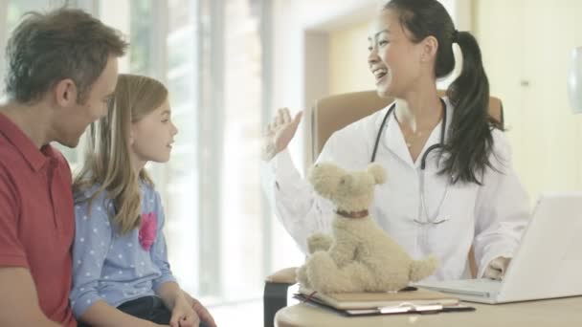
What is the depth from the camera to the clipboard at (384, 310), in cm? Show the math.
Edges: (295, 297), (474, 310)
Actual size parallel to the image plane ~ 31.4 cm
Apparent size = sqrt((474 - 295)**2 + (310 - 297)**2) = 179 px
Focal length ~ 1470 px
Depth = focal length * actual size / apparent size = 1470 * 31.4 / 179 = 257.9 cm
